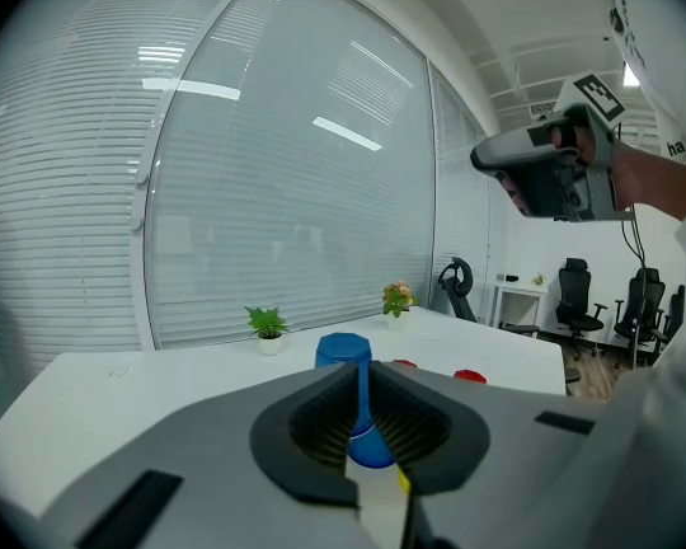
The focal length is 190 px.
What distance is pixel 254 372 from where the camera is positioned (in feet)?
1.091

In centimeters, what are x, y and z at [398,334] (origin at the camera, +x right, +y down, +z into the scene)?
(16.2, 18.0, 53.9)

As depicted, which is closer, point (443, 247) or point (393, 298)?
point (393, 298)

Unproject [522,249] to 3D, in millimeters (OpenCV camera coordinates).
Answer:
(2542, -345, 2050)

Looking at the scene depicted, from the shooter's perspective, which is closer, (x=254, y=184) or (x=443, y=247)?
(x=254, y=184)

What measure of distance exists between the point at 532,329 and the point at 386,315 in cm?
113.5

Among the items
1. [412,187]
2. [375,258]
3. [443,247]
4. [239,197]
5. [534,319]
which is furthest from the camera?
[534,319]

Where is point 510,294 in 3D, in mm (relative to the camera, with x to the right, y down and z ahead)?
(2532, 318, 2304)

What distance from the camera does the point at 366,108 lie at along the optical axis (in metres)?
0.586

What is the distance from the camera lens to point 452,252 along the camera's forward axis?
1.056 metres

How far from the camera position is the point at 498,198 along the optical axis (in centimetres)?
168.6

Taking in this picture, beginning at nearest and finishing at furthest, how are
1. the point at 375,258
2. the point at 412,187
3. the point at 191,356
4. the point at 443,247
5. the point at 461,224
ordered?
the point at 191,356 < the point at 375,258 < the point at 412,187 < the point at 443,247 < the point at 461,224

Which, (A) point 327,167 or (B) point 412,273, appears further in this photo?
(B) point 412,273

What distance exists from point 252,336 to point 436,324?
58.4 cm

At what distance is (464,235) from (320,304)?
1.110 meters

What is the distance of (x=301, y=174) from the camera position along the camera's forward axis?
503 millimetres

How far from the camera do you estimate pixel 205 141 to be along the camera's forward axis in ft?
1.147

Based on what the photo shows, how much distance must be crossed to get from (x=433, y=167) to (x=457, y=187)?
0.993ft

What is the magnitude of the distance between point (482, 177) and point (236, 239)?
188.0cm

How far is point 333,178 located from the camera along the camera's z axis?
561 mm

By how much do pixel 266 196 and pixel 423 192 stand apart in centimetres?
72.2

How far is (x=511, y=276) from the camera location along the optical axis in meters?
2.169

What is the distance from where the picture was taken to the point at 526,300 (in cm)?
213.3
